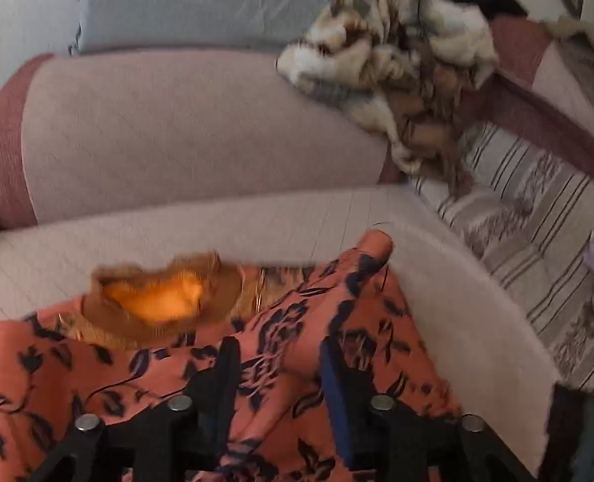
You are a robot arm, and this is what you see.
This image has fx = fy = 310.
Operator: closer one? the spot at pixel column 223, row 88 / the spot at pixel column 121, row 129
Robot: spot at pixel column 121, row 129
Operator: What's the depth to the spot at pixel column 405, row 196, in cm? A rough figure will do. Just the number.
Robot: 64
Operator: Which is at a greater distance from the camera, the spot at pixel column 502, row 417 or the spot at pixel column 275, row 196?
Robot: spot at pixel column 275, row 196
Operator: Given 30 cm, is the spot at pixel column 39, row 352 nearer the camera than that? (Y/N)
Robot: Y.
